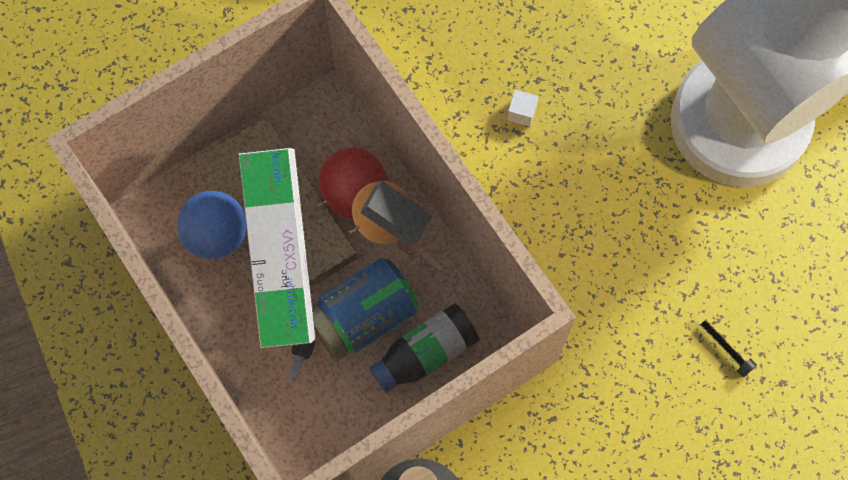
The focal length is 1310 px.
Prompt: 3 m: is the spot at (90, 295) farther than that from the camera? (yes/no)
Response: no

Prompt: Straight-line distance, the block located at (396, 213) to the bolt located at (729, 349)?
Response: 0.36 m

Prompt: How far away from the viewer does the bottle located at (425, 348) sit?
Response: 1.24 m

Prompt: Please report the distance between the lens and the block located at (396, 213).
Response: 1.20 m

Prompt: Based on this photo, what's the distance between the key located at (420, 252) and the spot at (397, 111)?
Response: 0.16 m

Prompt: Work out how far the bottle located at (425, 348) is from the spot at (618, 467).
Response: 0.22 m

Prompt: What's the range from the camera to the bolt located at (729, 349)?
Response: 1.28 m

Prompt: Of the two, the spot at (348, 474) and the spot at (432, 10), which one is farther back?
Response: the spot at (432, 10)

